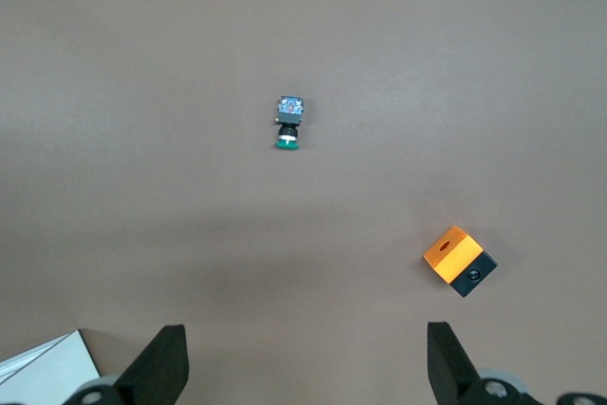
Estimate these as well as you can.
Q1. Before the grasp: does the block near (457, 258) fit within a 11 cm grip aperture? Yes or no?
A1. Yes

